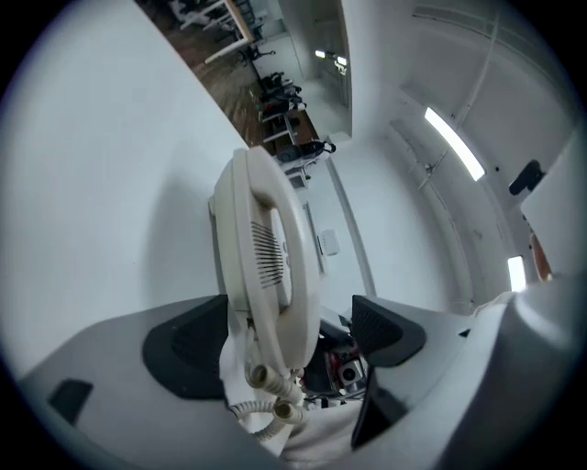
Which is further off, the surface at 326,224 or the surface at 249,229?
the surface at 326,224
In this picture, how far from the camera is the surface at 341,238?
2.35 m
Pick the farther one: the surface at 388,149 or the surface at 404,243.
the surface at 388,149
